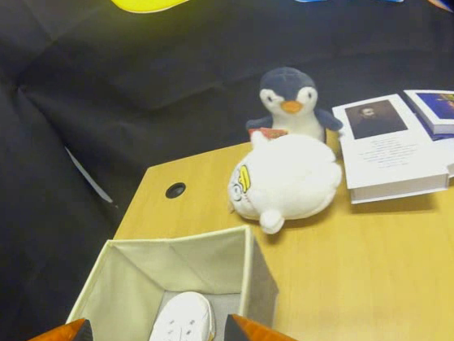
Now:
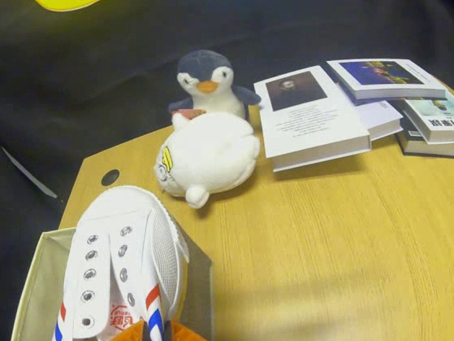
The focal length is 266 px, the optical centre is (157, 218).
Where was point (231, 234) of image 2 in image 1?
[302, 265]
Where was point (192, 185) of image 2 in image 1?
[268, 209]
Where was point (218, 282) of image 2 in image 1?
[283, 314]
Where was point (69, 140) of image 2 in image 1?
[135, 147]
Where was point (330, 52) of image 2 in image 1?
[402, 80]
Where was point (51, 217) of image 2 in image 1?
[106, 224]
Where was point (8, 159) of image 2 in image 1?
[69, 159]
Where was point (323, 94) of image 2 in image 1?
[403, 126]
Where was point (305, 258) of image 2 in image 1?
[372, 297]
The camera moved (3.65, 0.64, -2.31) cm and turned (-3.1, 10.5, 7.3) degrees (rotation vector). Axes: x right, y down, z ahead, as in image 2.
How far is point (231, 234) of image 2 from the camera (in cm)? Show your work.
In image 1: (302, 265)
Lens distortion: too large to triangulate
Depth ≈ 40.5 cm
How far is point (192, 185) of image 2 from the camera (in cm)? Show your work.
In image 1: (268, 209)
Lens distortion: too large to triangulate
Depth ≈ 42.6 cm
